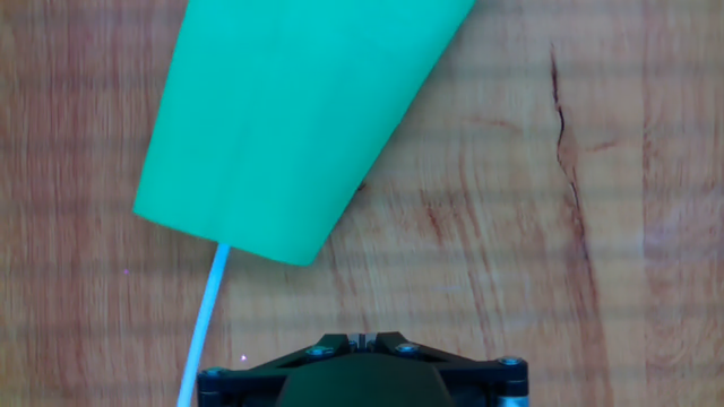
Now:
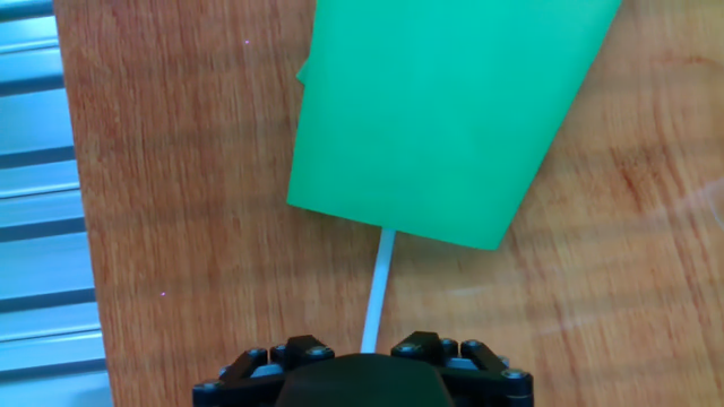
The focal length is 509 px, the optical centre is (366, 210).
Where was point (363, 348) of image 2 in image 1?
[194, 337]
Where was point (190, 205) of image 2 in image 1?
[61, 202]
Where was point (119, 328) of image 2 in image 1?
out of view
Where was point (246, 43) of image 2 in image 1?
[121, 68]
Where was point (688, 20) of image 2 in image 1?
[496, 88]
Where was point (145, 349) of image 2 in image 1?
[13, 320]
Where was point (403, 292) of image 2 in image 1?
[235, 294]
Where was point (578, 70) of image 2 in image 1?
[387, 124]
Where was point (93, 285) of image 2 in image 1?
out of view
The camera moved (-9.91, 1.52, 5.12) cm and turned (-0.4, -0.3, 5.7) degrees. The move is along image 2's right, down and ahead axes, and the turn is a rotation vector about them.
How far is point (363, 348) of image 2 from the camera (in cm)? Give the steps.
Same point in image 1: (194, 337)
Lens distortion: small
Corrected for the turn = (194, 337) rotated by (0.4, 0.3, -5.7) degrees = (210, 349)
Disparity in x = 210 − 363 = -153 px
Pixels from centre = 210 − 366 = -156 px
Depth = (focal length × move right − pixels from centre × move ahead) / disparity = (509 × (-9.91) − (-156) × 5.12) / (-153) = (-5044.19 − (-798.72)) / (-153) = -4245.47 / (-153) = 27.7 cm
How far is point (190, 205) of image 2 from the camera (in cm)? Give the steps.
Same point in image 1: (61, 202)
Lens distortion: small
Corrected for the turn = (61, 202) rotated by (0.4, 0.3, -5.7) degrees = (65, 229)
Disparity in x = 65 − 190 = -125 px
Pixels from centre = 65 − 366 = -301 px
Depth = (focal length × move right − pixels from centre × move ahead) / disparity = (509 × (-9.91) − (-301) × 5.12) / (-125) = (-5044.19 − (-1541.12)) / (-125) = -3503.07 / (-125) = 28.0 cm
